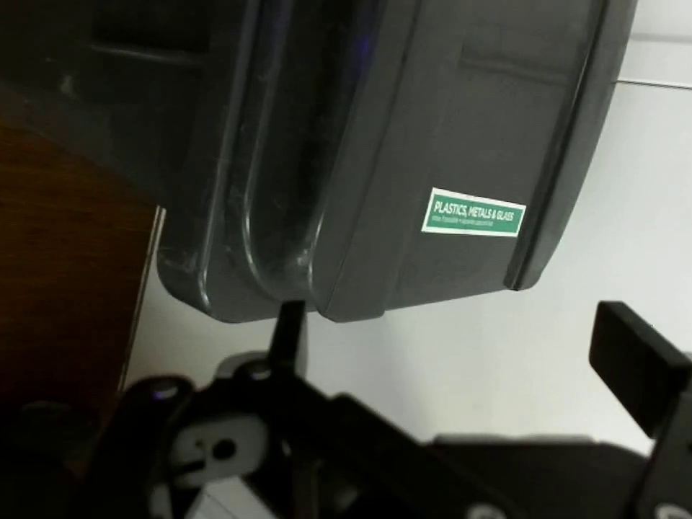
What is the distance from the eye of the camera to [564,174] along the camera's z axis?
1.735ft

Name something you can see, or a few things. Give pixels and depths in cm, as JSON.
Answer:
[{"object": "sticker", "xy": [474, 213], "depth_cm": 42.5}, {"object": "lid", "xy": [497, 129], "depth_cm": 41.9}]

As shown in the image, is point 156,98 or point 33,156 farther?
point 33,156

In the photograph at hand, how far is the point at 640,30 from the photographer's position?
0.67 meters

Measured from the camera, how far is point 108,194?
1.18 m

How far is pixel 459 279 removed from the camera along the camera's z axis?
17.65 inches

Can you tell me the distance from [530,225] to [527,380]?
281 millimetres

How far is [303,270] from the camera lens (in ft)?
1.00

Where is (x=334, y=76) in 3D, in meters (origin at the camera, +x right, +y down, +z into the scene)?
(-0.006, -0.095, 0.275)

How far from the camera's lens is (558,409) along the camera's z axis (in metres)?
0.69

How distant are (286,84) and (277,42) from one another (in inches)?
0.79

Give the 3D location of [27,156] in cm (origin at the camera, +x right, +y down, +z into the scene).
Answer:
(-62.3, -20.3, 104.2)

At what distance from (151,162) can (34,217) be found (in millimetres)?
880

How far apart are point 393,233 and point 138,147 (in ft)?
0.63

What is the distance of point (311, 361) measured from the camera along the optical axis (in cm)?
96.6

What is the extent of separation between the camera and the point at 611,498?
82mm

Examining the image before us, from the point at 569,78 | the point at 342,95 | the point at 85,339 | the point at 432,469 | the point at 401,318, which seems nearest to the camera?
the point at 432,469

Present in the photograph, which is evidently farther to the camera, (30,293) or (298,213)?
(30,293)
